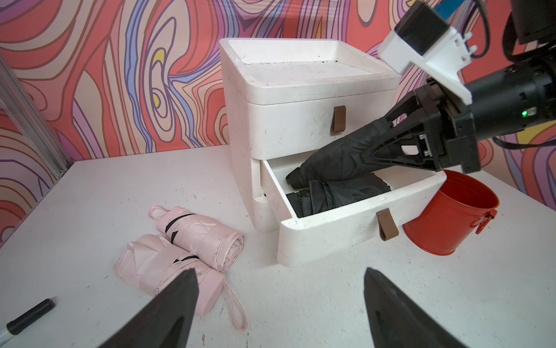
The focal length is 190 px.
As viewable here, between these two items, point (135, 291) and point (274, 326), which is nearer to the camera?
point (274, 326)

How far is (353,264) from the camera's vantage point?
330 mm

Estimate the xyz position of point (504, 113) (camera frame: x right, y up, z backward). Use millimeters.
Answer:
(197, 47, -170)

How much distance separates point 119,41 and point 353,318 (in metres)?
0.693

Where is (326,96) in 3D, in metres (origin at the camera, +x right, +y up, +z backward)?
(0.061, 0.091, -0.253)

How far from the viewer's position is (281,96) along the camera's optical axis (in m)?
0.232

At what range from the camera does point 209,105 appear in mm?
579

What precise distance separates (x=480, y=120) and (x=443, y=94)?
0.138ft

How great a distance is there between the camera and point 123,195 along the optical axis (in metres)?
0.432

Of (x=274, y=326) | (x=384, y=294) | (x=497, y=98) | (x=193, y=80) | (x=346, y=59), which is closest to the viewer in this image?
(x=384, y=294)

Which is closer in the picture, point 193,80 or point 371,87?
point 371,87

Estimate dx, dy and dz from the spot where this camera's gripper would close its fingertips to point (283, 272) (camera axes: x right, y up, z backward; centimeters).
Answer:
(0.7, -10.4, -22.0)

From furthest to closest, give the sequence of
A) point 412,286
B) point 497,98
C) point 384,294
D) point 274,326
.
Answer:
point 412,286 > point 274,326 > point 497,98 > point 384,294

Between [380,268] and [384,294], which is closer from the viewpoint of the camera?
[384,294]

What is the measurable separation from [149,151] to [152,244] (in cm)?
39.3

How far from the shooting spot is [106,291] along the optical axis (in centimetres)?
28.3

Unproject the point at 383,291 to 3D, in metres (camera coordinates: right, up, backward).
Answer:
(0.042, -0.045, -0.078)

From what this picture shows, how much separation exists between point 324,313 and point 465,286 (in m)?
0.237

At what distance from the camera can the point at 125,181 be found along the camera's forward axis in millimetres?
466

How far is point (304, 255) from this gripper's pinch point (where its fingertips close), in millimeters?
153

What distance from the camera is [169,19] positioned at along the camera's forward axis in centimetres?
45.9

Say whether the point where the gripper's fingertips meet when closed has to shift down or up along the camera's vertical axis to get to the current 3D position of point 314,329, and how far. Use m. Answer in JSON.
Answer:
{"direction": "down", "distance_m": 0.147}

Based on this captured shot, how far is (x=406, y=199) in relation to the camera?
264mm

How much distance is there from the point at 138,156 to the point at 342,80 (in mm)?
569

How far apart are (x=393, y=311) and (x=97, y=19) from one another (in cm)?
66.1

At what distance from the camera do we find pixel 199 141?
623 millimetres

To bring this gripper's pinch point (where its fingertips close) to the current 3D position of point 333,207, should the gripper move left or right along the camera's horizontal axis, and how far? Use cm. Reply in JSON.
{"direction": "right", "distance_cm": 7.5}
